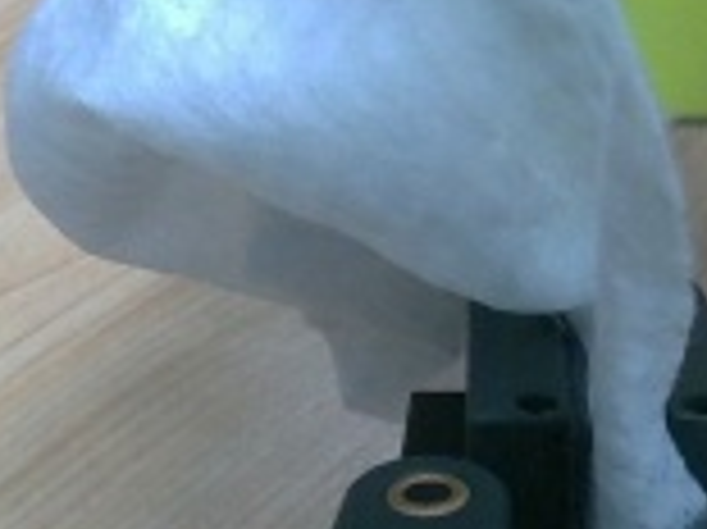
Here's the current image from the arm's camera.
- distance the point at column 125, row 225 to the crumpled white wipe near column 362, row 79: 1.6 in
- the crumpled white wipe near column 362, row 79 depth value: 3.3 in
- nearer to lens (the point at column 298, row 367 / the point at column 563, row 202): the point at column 563, row 202
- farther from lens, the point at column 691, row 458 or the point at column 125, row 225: the point at column 125, row 225
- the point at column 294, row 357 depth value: 6.6 in
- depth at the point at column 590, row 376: 3.3 in
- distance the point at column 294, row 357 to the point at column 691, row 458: 4.0 in
